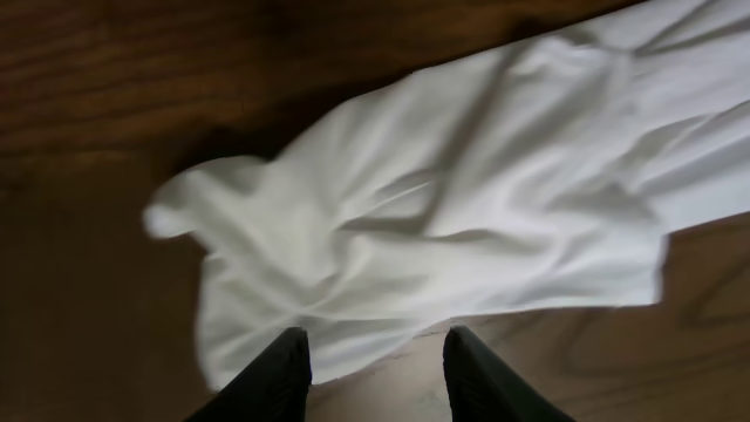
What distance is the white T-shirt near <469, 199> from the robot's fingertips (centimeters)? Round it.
roughly 13cm
